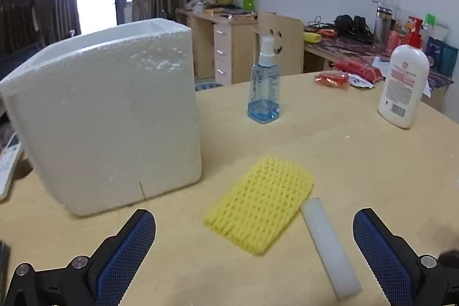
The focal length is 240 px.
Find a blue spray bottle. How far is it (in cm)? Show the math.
Pixel: (264, 88)
Edge pixels: (250, 79), (280, 79)
Size in the image = 280 - 250 = 30 px
Physical size ≈ 4.4 cm
Depth = focal length × physical size / size in the image = 240 × 4.4 / 30 = 35.2 cm
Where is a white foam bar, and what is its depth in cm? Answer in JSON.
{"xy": [330, 246], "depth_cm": 18.9}
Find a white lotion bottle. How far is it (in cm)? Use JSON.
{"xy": [404, 86], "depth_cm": 34.5}
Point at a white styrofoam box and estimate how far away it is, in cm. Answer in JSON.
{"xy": [103, 113], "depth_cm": 16.5}
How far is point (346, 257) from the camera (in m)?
0.18
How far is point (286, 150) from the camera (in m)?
0.31
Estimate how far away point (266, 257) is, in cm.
18.9
